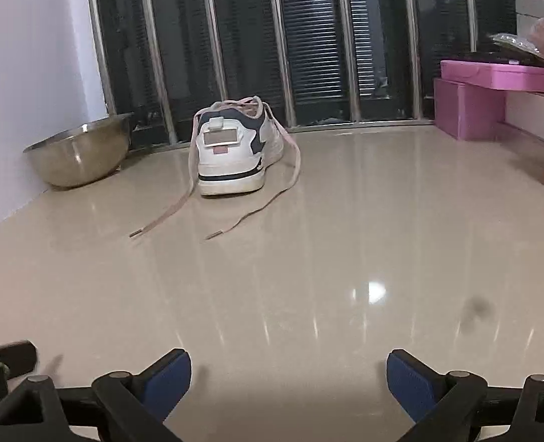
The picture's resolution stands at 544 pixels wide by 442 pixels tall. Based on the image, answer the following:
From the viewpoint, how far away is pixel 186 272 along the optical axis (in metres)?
0.290

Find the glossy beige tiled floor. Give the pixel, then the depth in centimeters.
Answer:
[347,257], 27.6 centimeters

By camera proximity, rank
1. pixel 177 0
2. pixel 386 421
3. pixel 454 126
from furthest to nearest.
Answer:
pixel 177 0 → pixel 454 126 → pixel 386 421

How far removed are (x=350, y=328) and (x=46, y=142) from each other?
0.763 meters

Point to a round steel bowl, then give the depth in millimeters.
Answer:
[79,152], 606 millimeters

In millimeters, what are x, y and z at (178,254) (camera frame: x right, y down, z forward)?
(-83, 28, 322)

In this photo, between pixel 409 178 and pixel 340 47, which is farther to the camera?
pixel 340 47

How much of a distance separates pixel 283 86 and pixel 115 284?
22.12 inches

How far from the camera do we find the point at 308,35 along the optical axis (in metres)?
0.705

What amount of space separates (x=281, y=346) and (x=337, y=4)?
0.713 metres

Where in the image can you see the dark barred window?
(297, 26)

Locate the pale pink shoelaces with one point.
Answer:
[296, 164]

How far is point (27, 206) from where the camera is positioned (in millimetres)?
627

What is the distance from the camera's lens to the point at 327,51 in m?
0.713

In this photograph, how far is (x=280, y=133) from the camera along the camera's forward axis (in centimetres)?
47.7

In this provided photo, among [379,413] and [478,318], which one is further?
[478,318]

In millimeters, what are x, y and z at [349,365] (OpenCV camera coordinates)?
(39, 72, 177)

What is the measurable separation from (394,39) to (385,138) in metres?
0.261

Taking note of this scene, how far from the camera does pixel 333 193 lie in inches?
15.98

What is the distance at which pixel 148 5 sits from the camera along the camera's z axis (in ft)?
2.173

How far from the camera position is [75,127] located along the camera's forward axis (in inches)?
32.37
